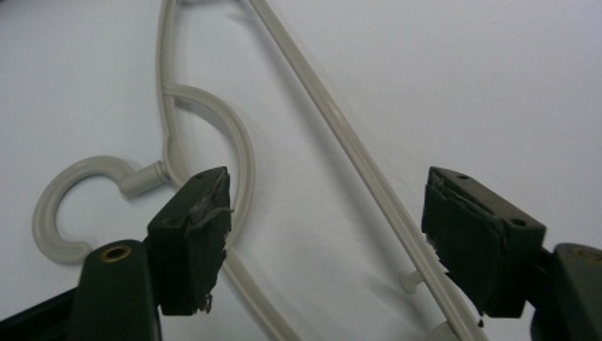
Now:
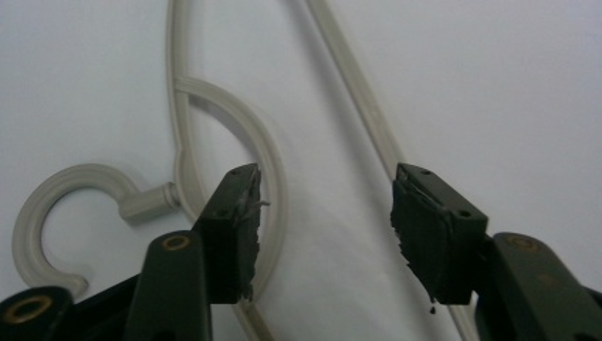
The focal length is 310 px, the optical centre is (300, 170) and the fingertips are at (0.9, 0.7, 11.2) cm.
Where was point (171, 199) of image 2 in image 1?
[161, 174]
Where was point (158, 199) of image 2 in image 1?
[150, 174]
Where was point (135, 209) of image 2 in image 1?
[131, 185]
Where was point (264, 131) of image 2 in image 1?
[237, 120]
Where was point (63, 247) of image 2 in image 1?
[72, 222]
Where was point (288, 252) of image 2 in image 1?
[260, 210]
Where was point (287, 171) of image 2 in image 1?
[255, 147]
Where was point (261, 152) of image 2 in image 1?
[236, 140]
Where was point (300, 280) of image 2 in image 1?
[272, 231]
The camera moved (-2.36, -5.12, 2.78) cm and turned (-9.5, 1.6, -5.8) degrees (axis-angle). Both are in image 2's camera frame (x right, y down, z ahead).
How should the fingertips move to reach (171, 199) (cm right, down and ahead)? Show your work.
Same point in image 1: (161, 174)
Lens distortion: small
Without the rotation = (161, 174) rotated by (9.5, -1.6, 5.8) degrees = (151, 107)
Disparity in y = 107 - 199 = -92 px
Pixels from centre = 107 - 170 = -63 px
Depth = (focal length × move down - pixels from centre × move ahead) / disparity = (310 × (-5.12) - (-63) × 2.78) / (-92) = (-1587.2 - (-175.14)) / (-92) = -1412.06 / (-92) = 15.3 cm
Right of the camera = (x - centre x) × depth / focal length = (171 - 300) × 15.3 / 310 = -6.4 cm
Down from the camera = (y - centre y) × depth / focal length = (199 - 170) × 15.3 / 310 = 1.4 cm
Offset = (right, down, depth) - fingertips = (-6.4, 1.4, 15.3) - (0.9, 0.7, 11.2) = (-7.3, 0.7, 4.1) cm
If I closed now, would that point be between the fingertips? no
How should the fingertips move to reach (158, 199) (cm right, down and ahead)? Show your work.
Same point in image 1: (150, 174)
Lens distortion: small
Without the rotation = (150, 174) rotated by (9.5, -1.6, 5.8) degrees = (140, 106)
Disparity in y = 106 - 199 = -93 px
Pixels from centre = 106 - 170 = -64 px
Depth = (focal length × move down - pixels from centre × move ahead) / disparity = (310 × (-5.12) - (-64) × 2.78) / (-93) = (-1587.2 - (-177.92)) / (-93) = -1409.28 / (-93) = 15.2 cm
Right of the camera = (x - centre x) × depth / focal length = (158 - 300) × 15.2 / 310 = -7.0 cm
Down from the camera = (y - centre y) × depth / focal length = (199 - 170) × 15.2 / 310 = 1.4 cm
Offset = (right, down, depth) - fingertips = (-7.0, 1.4, 15.2) - (0.9, 0.7, 11.2) = (-7.9, 0.7, 4.0) cm
If I closed now, would that point be between the fingertips? no
